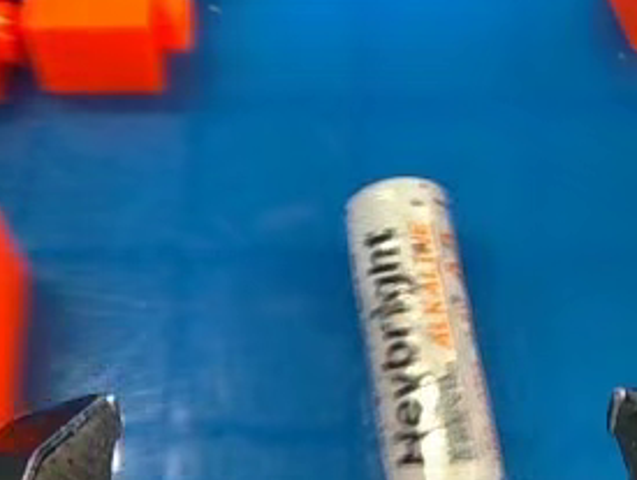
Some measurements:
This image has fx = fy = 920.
pixel (401, 216) camera distance = 13.9 cm
pixel (469, 66) z distance from camera = 16.4 cm
extra depth of pixel (397, 86) over pixel (105, 316) = 2.3 cm
